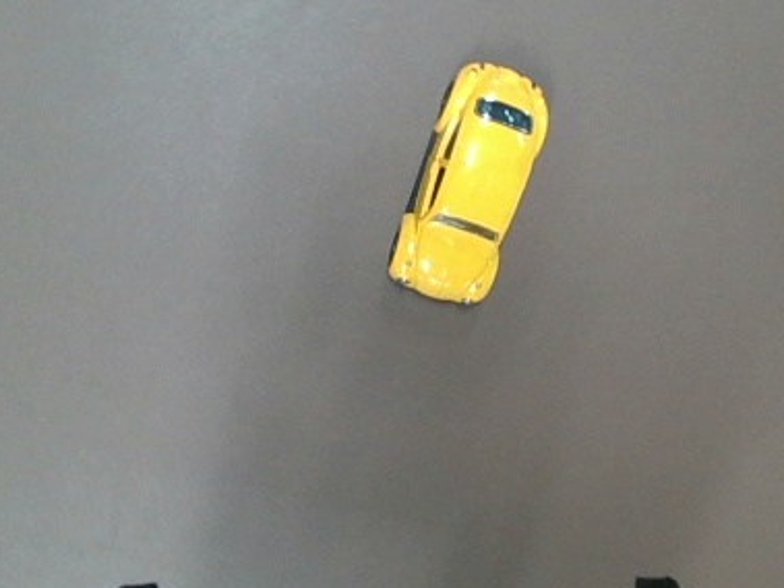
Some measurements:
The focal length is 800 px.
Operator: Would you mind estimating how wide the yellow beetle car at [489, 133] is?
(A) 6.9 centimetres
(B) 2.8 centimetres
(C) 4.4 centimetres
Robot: (C) 4.4 centimetres
